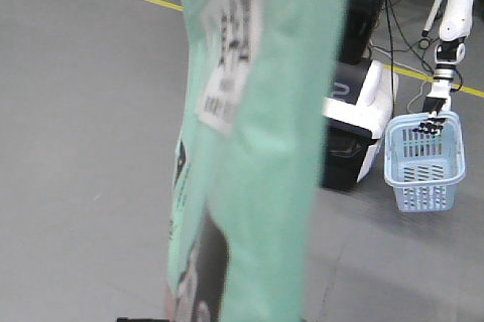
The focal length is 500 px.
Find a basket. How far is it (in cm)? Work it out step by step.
Location: (424, 163)
Edges: (420, 113), (427, 210)
Size in the image = √((427 − 420)² + (210 − 113)²) = 97 px
True size ≈ 31.6 cm
Depth = focal length × true size ÷ size in the image = 500 × 31.6 ÷ 97 = 162.9 cm
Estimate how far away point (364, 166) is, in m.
1.76
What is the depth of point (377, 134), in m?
1.69
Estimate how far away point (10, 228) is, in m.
1.58
